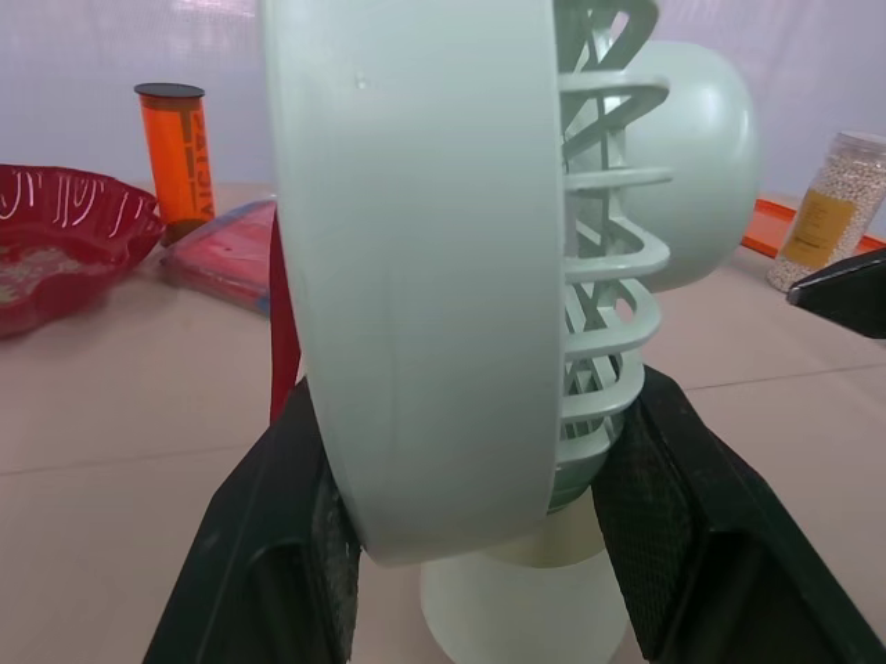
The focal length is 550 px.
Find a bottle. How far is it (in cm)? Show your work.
Location: (177, 152)
Edges: (149, 164), (208, 152)
Size in the image = √((208 − 149)² + (164 − 152)²) = 60 px
Actual size ≈ 4.3 cm
Depth = focal length × actual size ÷ size in the image = 550 × 4.3 ÷ 60 = 39.4 cm
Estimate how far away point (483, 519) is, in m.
0.066
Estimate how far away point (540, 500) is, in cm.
6.6
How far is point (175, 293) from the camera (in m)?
0.385
